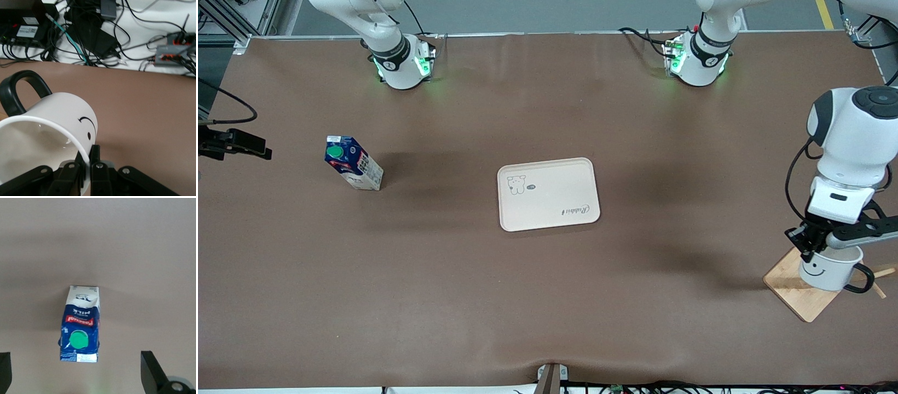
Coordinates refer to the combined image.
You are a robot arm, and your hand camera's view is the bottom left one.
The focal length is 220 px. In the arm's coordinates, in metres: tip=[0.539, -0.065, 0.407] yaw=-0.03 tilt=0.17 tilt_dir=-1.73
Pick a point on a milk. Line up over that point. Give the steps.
Milk: pixel (79, 331)
Spot straight below the gripper: (87, 253)
Gap right in the picture ≈ -0.014 m
Gap up in the picture ≈ -0.109 m
Picture right, in the arm's axes = (cos(yaw), sin(yaw)) = (cos(-0.03), sin(-0.03)) = (1.000, -0.030)
Picture up, in the arm's axes = (-sin(yaw), cos(yaw)) = (0.030, 1.000)
Move = gap right × picture right + gap up × picture up = -0.014 × (1.000, -0.030) + (-0.109) × (0.030, 1.000) = (-0.017, -0.109) m
New position = tip + move = (0.539, -0.065) + (-0.017, -0.109) = (0.522, -0.174) m
Length of the move = √((-0.017)² + (-0.109)²) = 0.110 m
Lined up already (within 0.02 m)? 0.110 ≥ 0.02, so no
